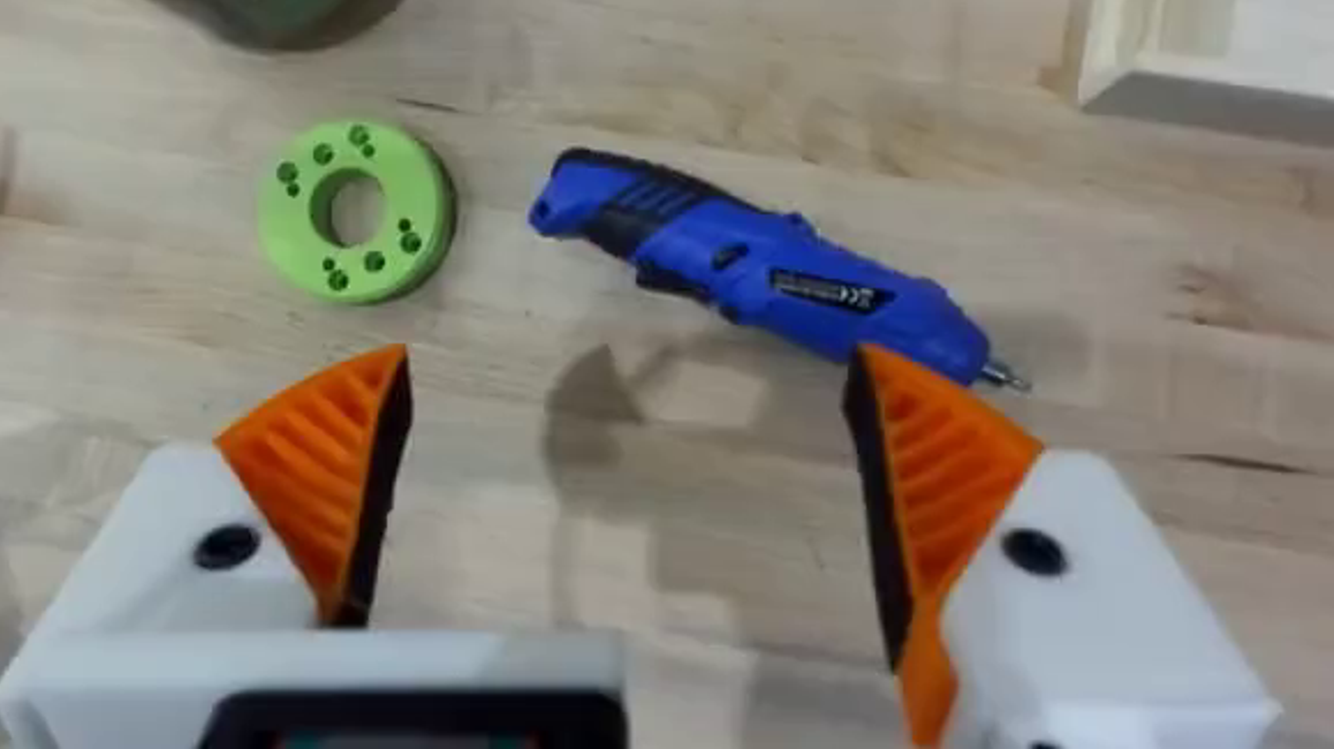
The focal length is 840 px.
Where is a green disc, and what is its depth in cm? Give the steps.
Position in the image: (365, 273)
Edge pixels: (259, 212), (452, 212)
Span in pixels = 452 − 259 = 193 px
Real span ≈ 9.1 cm
Depth = focal length × real span ÷ span in pixels = 840 × 9.1 ÷ 193 = 39.6 cm
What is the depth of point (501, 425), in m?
0.399
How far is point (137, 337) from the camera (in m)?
0.418
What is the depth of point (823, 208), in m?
0.393
